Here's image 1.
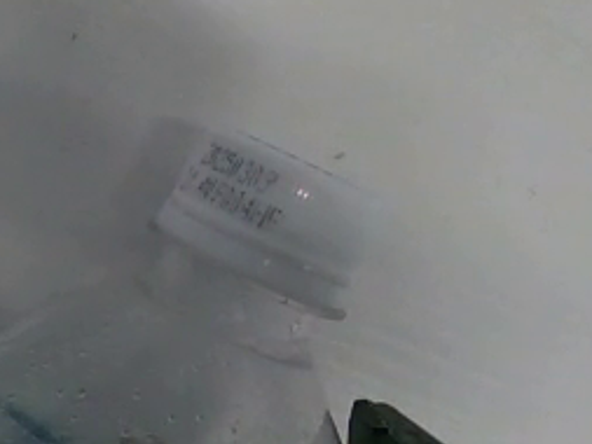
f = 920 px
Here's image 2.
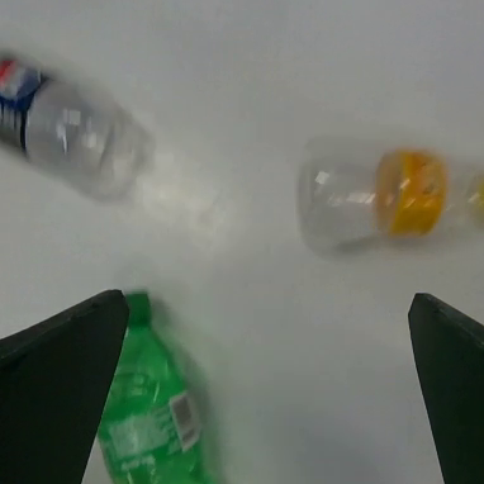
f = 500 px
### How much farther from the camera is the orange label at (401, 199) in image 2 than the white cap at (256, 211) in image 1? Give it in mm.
141 millimetres

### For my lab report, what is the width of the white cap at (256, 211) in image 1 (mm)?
24 millimetres

